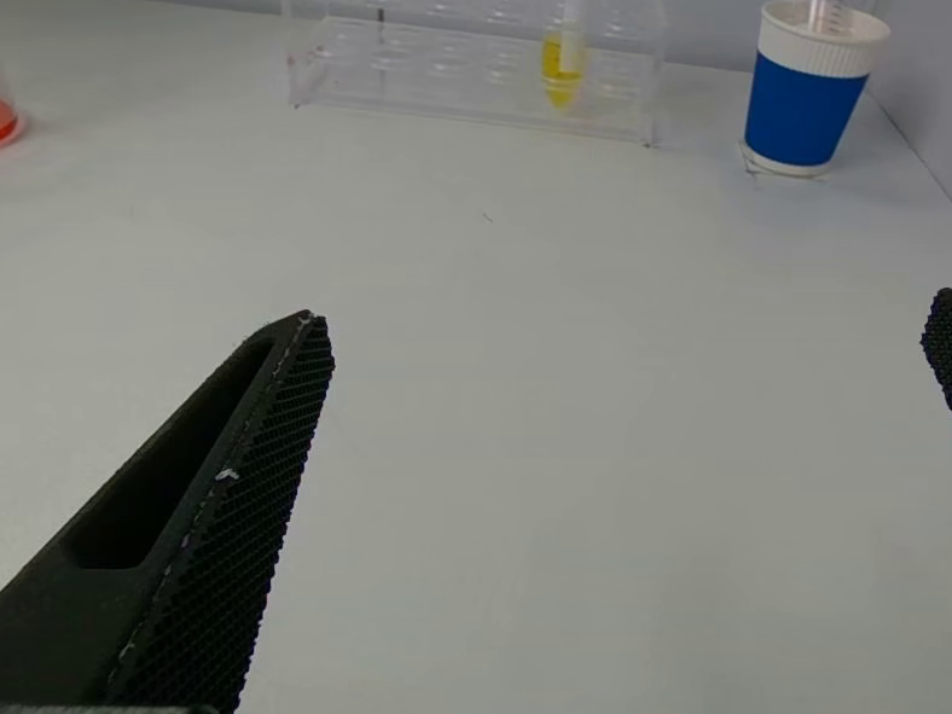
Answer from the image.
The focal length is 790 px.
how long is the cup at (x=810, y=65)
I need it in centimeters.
Approx. 8.9 cm.

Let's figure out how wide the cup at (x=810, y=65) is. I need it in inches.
Approx. 2.5 in.

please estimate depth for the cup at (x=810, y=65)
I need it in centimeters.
Approx. 45.7 cm.

